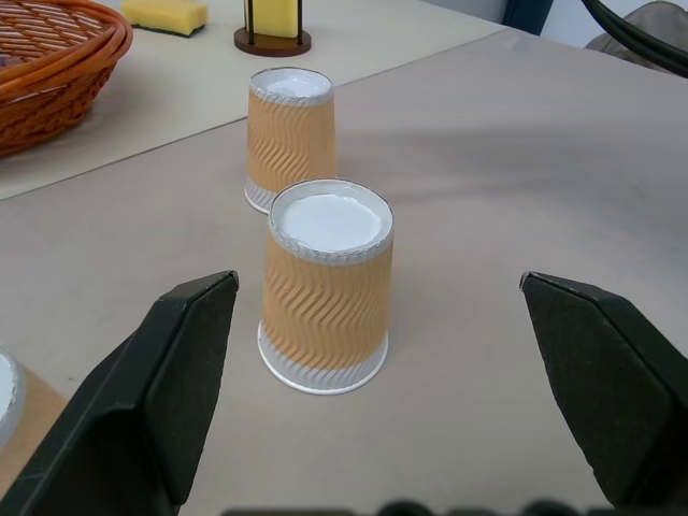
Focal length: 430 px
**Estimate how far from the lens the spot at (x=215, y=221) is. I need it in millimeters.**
Roughly 289mm

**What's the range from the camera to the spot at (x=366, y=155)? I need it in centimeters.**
Roughly 36.8cm

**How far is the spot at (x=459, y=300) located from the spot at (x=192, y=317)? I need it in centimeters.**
Roughly 20.4cm

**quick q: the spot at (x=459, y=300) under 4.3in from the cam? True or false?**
False

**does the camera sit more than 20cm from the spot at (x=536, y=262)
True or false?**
True

